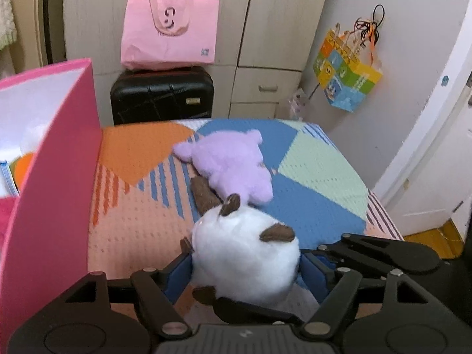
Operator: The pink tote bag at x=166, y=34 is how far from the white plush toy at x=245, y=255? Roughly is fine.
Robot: 31 inches
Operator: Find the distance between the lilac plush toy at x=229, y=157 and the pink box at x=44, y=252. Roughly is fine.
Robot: 7 inches
